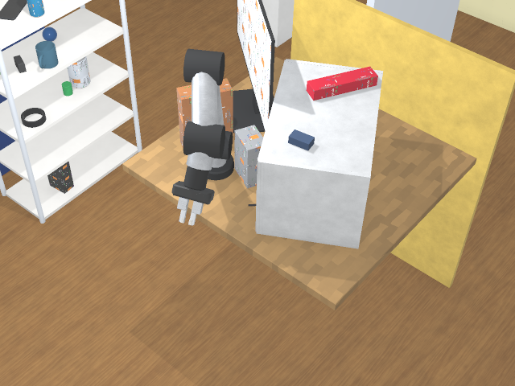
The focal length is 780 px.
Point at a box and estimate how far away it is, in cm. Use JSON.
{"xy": [247, 153], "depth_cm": 225.8}
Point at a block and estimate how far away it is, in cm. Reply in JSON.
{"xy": [301, 140], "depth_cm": 205.9}
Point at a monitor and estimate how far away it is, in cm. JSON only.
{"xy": [257, 64], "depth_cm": 236.4}
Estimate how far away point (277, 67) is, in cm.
279.0
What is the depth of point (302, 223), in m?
2.16
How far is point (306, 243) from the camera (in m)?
2.21
